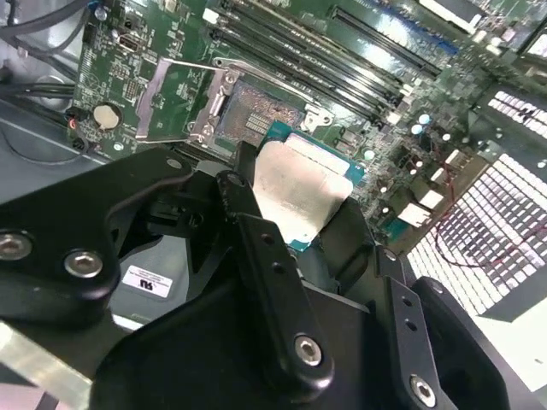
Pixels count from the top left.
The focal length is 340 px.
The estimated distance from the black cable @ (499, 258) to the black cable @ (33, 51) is 37.1 centimeters.
